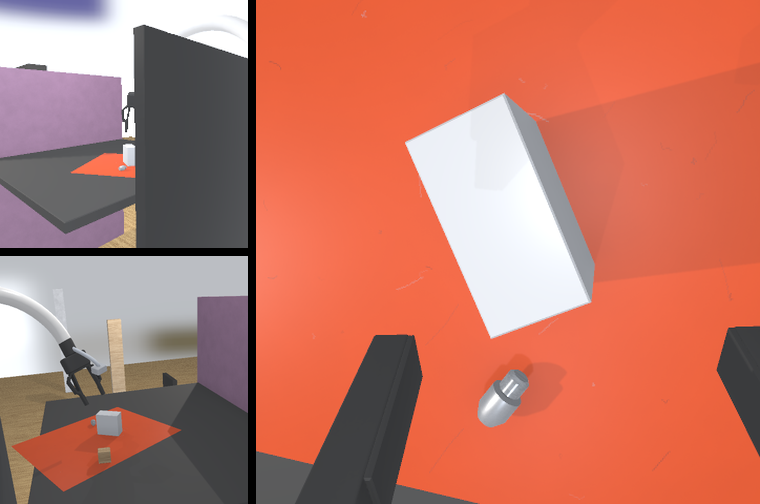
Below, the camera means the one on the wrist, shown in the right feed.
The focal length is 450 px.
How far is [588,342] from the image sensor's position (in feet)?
0.852

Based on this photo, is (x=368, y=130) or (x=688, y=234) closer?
(x=688, y=234)

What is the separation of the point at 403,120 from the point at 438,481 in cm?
22.9

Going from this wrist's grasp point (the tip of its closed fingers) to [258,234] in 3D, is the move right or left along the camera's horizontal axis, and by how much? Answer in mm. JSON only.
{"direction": "left", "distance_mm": 176}

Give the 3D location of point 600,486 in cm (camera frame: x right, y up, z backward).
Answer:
(5.6, -14.4, -27.2)

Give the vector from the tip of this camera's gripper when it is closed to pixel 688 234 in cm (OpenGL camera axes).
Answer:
(8.1, 3.5, -12.4)

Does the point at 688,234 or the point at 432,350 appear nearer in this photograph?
the point at 688,234

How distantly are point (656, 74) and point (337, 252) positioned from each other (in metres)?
0.213

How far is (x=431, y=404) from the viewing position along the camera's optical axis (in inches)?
11.31

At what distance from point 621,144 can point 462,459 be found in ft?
0.712

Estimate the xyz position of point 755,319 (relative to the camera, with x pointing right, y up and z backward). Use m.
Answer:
(0.135, -0.036, -0.238)

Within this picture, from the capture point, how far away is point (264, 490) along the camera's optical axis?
325 millimetres

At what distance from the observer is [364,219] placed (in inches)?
10.89

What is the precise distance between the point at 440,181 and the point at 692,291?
0.152 metres

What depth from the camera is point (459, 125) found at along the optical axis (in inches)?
6.77

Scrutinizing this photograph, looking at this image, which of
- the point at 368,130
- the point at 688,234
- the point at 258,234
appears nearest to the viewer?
the point at 688,234

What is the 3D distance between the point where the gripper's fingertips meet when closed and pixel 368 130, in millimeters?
206

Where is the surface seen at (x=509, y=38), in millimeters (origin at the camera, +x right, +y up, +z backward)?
(1, 116, -242)

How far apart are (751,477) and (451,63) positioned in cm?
29.0

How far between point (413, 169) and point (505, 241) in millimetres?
114

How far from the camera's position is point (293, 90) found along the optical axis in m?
0.273

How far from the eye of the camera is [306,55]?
0.268m

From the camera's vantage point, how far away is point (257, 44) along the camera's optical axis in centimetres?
27.3

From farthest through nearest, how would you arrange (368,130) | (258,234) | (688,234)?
(258,234) > (368,130) > (688,234)

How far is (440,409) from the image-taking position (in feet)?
0.939

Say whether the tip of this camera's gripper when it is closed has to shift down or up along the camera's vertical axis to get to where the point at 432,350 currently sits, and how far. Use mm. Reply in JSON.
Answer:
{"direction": "down", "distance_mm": 35}
